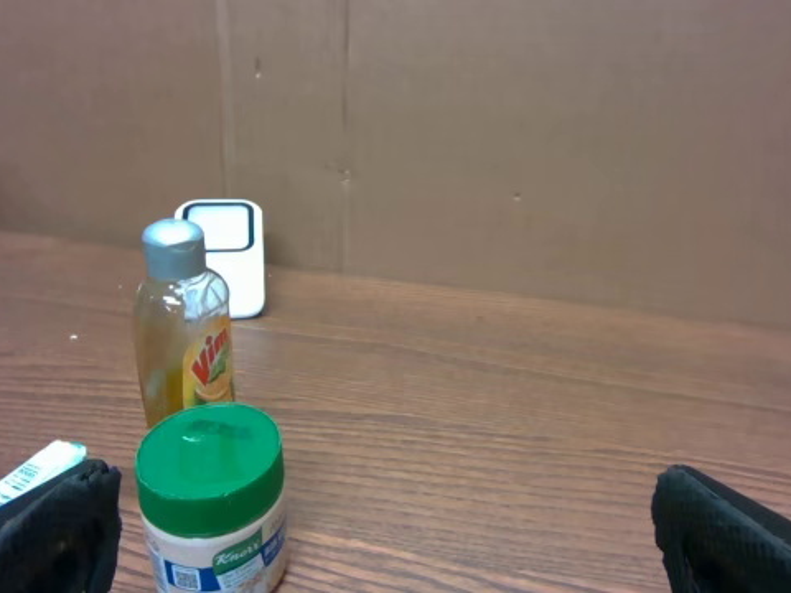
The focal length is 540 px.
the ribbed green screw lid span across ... 2.4 in
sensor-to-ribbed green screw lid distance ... 9.7 in
